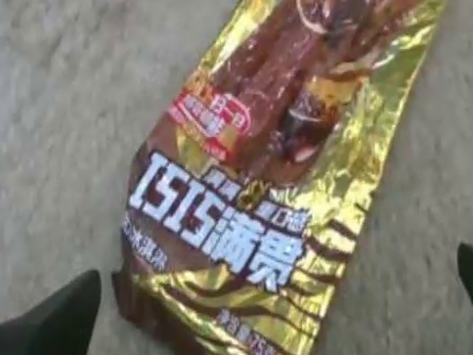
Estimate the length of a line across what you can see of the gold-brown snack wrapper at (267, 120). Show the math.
True size ≈ 7.3 cm
Edges: (181, 88), (384, 165)
Apparent size = sqrt((384 - 181)^2 + (165 - 88)^2) = 217 px
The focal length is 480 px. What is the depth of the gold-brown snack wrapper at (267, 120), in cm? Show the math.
Depth = focal length * true size / apparent size = 480 * 7.3 / 217 = 16.1 cm
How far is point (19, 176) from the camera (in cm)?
17.4
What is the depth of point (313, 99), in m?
0.166
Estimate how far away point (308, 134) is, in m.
0.163
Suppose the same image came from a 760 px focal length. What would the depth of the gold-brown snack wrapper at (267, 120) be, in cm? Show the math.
Depth = focal length * true size / apparent size = 760 * 7.3 / 217 = 25.6 cm
